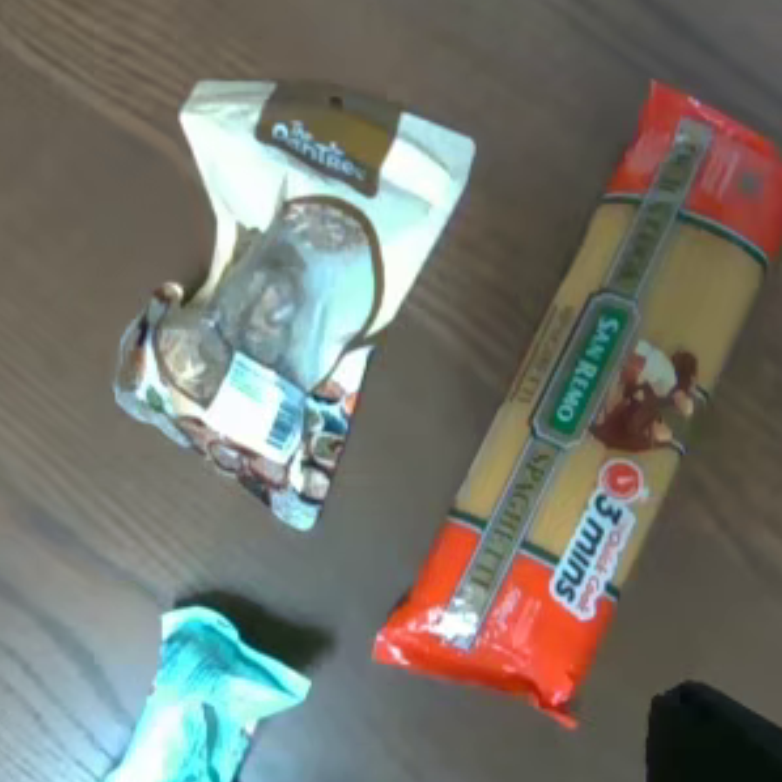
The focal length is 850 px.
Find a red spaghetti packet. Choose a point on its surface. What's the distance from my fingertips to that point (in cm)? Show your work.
Where the fingertips would meet: pixel (259, 726), depth ~ 9.5 cm
Red spaghetti packet: pixel (498, 623), depth ~ 38.6 cm
Forward = object depth - fingertip depth = 38.6 - 9.5 = 29.1 cm
Right of the fingertips ~ 10.6 cm
Down from the fingertips ~ 5.6 cm
Distance = sqrt(forward**2 + right**2 + down**2) = sqrt(29.1**2 + 10.6**2 + 5.6**2) = 31.5 cm
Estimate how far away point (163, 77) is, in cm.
48.4
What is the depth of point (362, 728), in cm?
41.3
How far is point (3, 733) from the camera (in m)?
0.427
